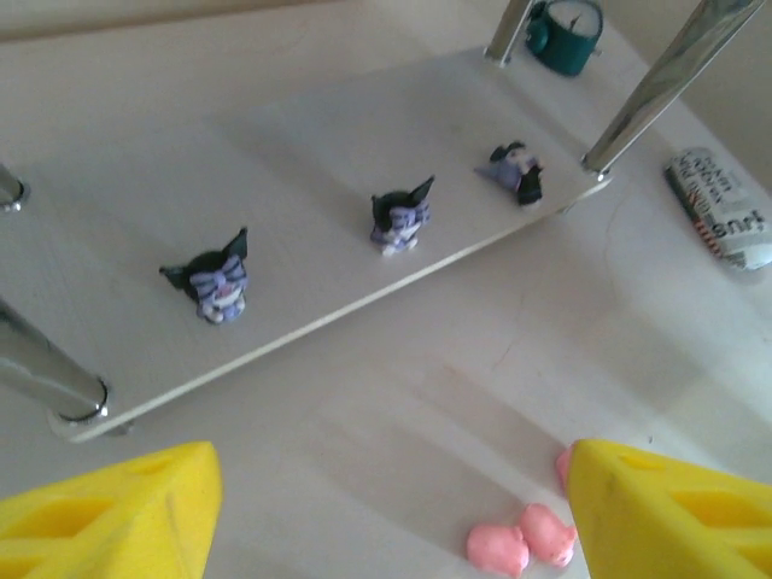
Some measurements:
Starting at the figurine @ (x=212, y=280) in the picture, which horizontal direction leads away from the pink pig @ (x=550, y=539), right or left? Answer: left
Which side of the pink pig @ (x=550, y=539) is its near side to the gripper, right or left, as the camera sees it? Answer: left
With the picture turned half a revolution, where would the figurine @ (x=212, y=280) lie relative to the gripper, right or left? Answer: right
